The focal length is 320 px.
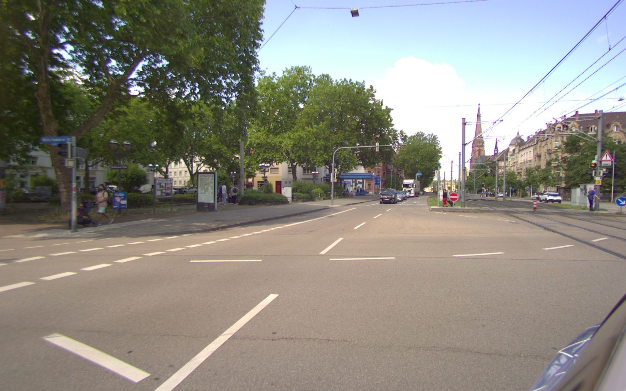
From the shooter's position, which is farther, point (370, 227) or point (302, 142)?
point (302, 142)

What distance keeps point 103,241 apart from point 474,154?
174 ft

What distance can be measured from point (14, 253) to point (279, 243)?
6284mm

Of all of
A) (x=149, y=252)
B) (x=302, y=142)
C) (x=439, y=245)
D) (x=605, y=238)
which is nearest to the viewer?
(x=149, y=252)

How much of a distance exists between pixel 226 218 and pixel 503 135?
24.0 metres

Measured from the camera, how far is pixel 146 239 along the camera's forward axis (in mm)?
10270

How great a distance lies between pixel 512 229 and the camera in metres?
12.4

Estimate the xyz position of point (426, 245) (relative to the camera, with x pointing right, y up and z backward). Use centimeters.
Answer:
(318, -140, -875)

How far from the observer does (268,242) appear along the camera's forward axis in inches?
366

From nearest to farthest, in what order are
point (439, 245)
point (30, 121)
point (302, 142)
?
1. point (439, 245)
2. point (30, 121)
3. point (302, 142)

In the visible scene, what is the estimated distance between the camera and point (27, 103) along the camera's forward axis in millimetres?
21611

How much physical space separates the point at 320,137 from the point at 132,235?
39.9 m

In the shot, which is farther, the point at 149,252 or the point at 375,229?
the point at 375,229

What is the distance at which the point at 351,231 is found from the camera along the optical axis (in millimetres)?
11993

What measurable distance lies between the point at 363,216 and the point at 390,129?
126ft

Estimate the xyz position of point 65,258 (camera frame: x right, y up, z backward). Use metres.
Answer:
(-5.25, -1.38, -6.97)

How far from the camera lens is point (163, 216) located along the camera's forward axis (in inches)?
651

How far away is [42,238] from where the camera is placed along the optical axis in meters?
10.9

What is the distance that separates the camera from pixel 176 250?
806 centimetres

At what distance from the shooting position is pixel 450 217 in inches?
700

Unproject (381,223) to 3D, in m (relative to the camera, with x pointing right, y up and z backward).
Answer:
(3.42, -1.42, -15.17)

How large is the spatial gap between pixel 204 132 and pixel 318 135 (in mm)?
22817

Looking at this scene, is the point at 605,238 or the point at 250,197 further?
the point at 250,197
